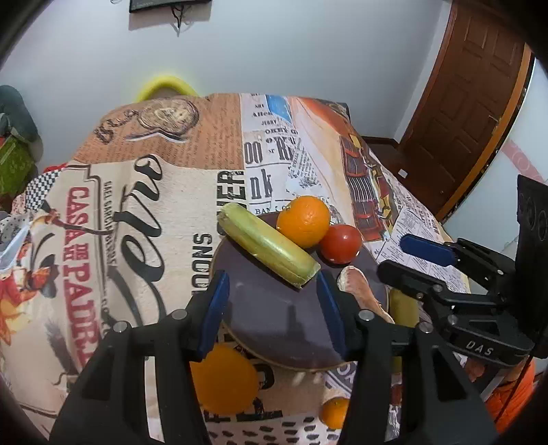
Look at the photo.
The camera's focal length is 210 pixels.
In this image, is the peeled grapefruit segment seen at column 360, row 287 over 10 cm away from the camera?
Yes.
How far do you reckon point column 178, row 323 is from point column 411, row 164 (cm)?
About 226.9 cm.
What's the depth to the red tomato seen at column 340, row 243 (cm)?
About 22.0 cm.
